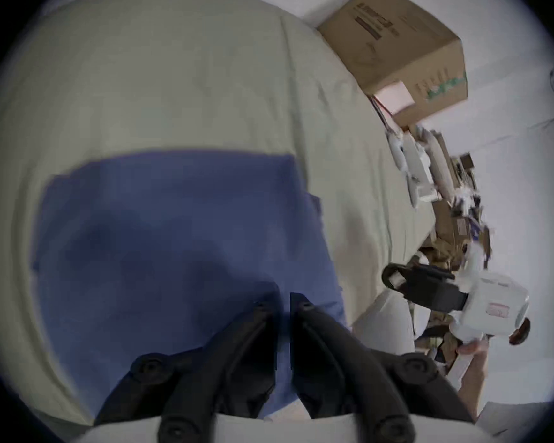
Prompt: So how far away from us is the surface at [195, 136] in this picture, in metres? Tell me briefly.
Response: 0.138 m or so.

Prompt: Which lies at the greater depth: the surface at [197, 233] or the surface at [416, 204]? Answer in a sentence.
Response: That would be the surface at [416, 204].

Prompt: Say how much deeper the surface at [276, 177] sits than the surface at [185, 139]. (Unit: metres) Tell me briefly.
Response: About 0.036 m.

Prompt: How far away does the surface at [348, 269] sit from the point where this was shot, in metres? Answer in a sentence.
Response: It's roughly 0.211 m from the lens.

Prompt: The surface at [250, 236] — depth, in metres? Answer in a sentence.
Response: Its depth is about 0.139 m.

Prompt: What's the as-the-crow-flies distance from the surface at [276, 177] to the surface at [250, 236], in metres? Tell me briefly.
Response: Somewhere around 0.064 m.

